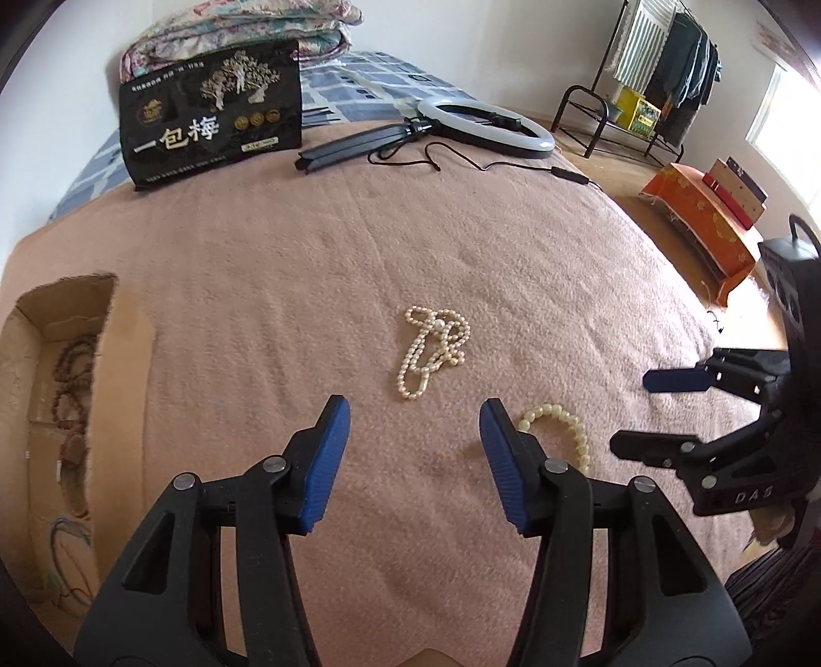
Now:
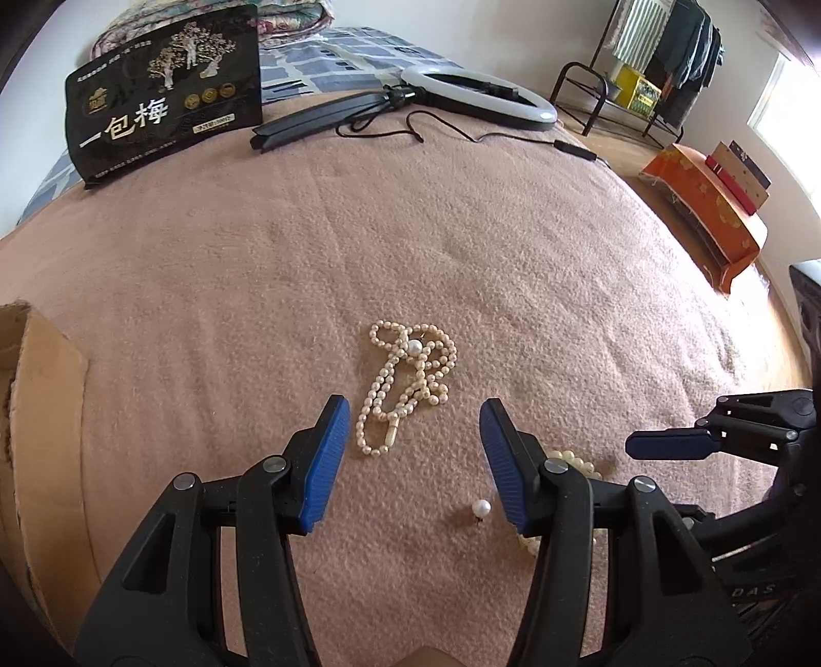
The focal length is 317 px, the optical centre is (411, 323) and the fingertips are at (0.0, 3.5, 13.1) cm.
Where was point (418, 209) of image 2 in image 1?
[438, 226]
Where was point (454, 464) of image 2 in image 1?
[470, 408]
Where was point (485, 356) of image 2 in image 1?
[491, 334]
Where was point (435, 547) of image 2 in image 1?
[457, 472]
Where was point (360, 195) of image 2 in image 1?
[392, 214]
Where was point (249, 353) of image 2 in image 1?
[313, 326]
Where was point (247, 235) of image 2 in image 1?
[303, 240]
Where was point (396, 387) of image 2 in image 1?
[426, 352]
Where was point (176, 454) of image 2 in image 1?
[248, 402]
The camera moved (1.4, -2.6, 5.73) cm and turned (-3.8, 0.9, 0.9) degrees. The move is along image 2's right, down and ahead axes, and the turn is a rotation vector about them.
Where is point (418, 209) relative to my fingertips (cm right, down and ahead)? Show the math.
Match in image 1: (438, 226)
Lens distortion: small
Corrected for the turn = (438, 226) rotated by (3.8, -0.9, -0.9) degrees = (432, 202)
Shift in x = 432 - 418 = 14 px
Pixels from centre = 432 - 411 = 21 px
Depth = (focal length × move right - pixels from centre × move ahead) / shift = (317 × 1.4 - 21 × 5.73) / 14 = (443.8 - 120.33) / 14 = 323.47 / 14 = 23.1 cm
Right of the camera ≈ 0.6 cm
Down from the camera ≈ -8.7 cm
From the fingertips = (right, down, depth) - fingertips = (0.6, -8.7, 23.1) - (0.0, 3.5, 13.1) = (0.6, -12.2, 10.0) cm
Between the fingers? no
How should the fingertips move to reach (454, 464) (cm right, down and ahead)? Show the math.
Match in image 1: (470, 408)
Lens distortion: too large to triangulate
Depth by eye ≈ 13.5 cm
Right of the camera ≈ 2.0 cm
Down from the camera ≈ 6.5 cm
From the fingertips = (right, down, depth) - fingertips = (2.0, 6.5, 13.5) - (0.0, 3.5, 13.1) = (2.0, 3.0, 0.4) cm
Between the fingers? no
